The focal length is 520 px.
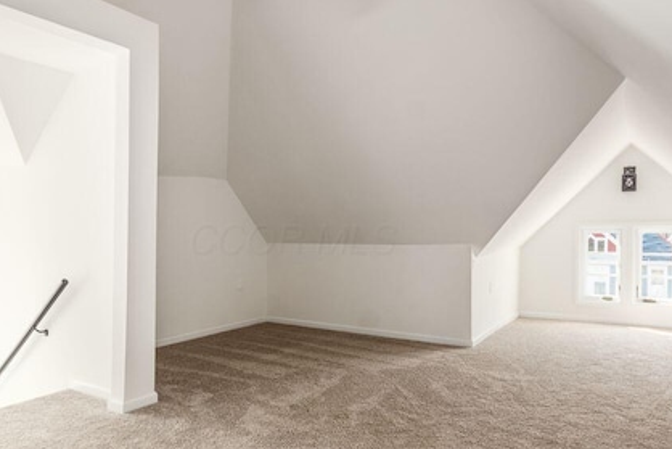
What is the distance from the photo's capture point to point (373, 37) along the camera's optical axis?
12.8 feet

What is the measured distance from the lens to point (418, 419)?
10.0 feet

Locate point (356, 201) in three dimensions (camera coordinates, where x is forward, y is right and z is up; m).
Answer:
(5.29, 0.19, 0.22)

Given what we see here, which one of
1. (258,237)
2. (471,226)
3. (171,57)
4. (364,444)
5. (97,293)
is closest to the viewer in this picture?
(364,444)

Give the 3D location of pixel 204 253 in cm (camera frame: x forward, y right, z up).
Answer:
(538, -140, -31)

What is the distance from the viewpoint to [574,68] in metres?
3.62

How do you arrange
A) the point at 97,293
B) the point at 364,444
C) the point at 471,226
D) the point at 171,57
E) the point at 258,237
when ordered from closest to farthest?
the point at 364,444 → the point at 97,293 → the point at 171,57 → the point at 471,226 → the point at 258,237

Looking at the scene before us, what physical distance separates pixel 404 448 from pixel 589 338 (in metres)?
4.06

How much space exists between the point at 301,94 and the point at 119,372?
106 inches

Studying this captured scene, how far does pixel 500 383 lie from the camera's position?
3.89 meters

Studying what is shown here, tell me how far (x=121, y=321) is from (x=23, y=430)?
746mm

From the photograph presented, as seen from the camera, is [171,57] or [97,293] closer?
[97,293]

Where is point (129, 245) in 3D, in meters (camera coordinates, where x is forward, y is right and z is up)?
(2.90, -1.20, -0.12)

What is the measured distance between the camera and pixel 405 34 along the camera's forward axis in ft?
12.5

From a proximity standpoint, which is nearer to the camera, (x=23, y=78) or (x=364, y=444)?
(x=364, y=444)

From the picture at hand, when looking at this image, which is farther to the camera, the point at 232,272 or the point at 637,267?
the point at 637,267

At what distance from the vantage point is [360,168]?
489 centimetres

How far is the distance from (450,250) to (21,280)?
12.7 feet

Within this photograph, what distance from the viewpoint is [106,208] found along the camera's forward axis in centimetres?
299

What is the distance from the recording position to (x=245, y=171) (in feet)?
17.7

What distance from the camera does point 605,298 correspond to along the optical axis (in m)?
7.25

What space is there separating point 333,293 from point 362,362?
5.30 ft

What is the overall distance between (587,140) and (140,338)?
3.78 metres
